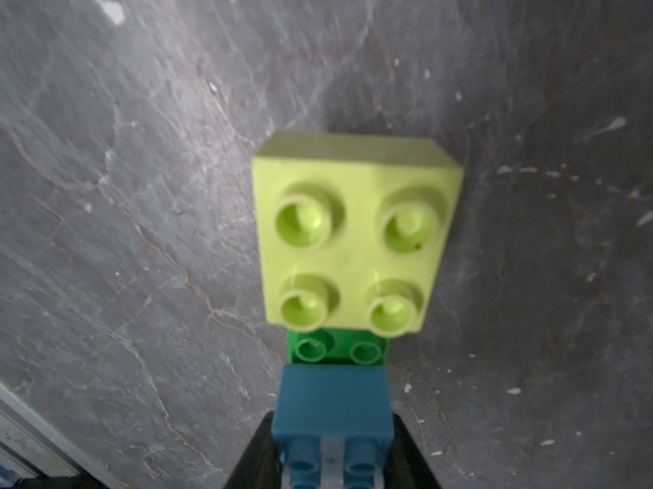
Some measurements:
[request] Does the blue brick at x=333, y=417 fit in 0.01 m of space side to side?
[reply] no
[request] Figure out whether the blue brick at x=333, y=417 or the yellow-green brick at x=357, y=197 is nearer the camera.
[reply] the yellow-green brick
